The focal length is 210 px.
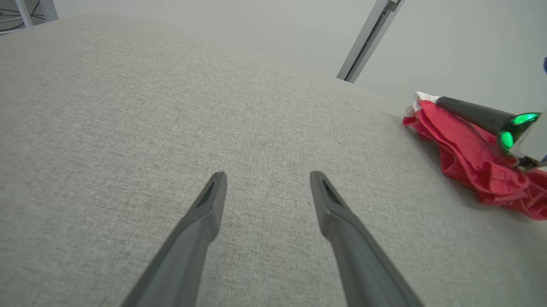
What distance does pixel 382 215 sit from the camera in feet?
0.560

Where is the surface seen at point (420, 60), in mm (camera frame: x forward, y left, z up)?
(647, -469, 328)

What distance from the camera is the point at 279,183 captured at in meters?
0.164

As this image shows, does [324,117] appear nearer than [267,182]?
No

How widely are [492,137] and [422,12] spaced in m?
0.531

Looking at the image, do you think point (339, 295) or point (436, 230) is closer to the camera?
point (339, 295)

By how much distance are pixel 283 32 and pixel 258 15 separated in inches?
3.45

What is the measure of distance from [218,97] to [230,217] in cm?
13.4

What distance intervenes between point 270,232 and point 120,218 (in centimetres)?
8.9

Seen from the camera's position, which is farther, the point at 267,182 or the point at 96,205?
the point at 267,182

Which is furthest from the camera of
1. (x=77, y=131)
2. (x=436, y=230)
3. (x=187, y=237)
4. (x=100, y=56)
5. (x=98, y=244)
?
(x=100, y=56)

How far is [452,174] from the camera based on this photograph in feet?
0.743

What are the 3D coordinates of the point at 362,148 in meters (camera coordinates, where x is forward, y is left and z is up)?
(0.225, -0.096, 0.016)

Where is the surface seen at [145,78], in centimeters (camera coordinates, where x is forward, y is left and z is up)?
(20.9, 12.9, 8.7)

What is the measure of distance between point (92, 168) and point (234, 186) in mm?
93

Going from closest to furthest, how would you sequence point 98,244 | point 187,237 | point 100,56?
point 187,237, point 98,244, point 100,56

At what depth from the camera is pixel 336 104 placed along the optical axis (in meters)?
0.282

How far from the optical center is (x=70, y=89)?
174 millimetres

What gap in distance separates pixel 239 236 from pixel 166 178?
0.063 meters

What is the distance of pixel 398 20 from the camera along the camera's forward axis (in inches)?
22.98

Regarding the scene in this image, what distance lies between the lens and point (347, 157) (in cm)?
20.7

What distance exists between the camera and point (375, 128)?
0.266 m

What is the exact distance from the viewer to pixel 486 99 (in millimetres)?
701
